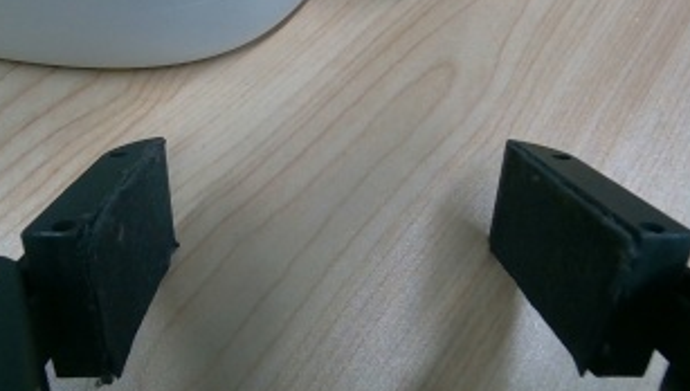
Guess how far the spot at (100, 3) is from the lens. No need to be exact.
about 10 centimeters
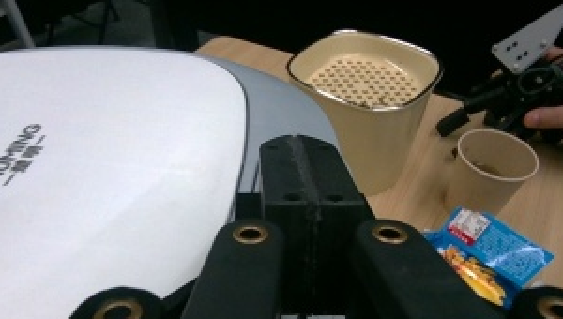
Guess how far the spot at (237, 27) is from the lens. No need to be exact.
about 159 centimeters
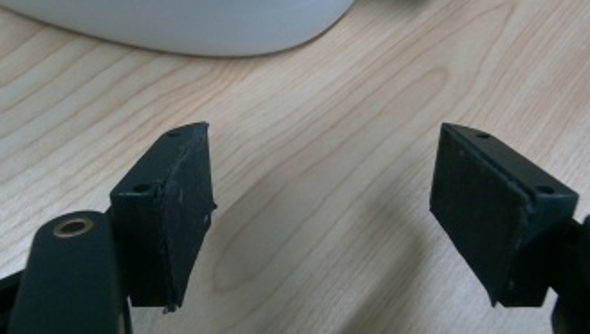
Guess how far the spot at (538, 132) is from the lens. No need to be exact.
about 13 centimeters
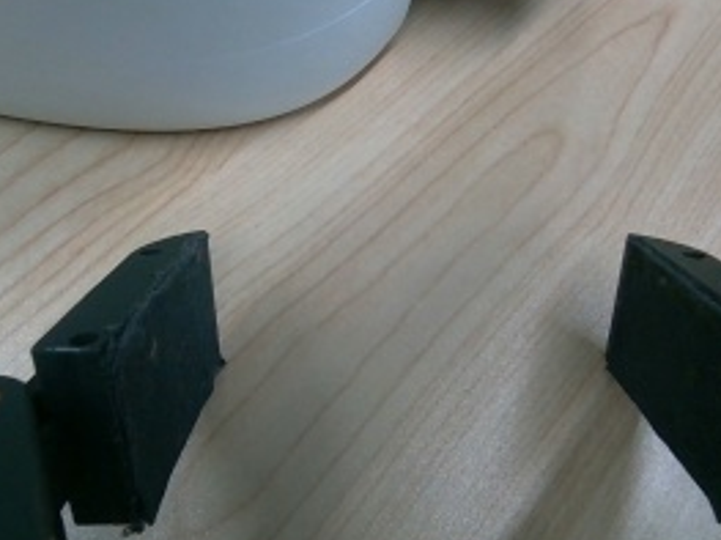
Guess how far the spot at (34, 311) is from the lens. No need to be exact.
about 11 centimeters
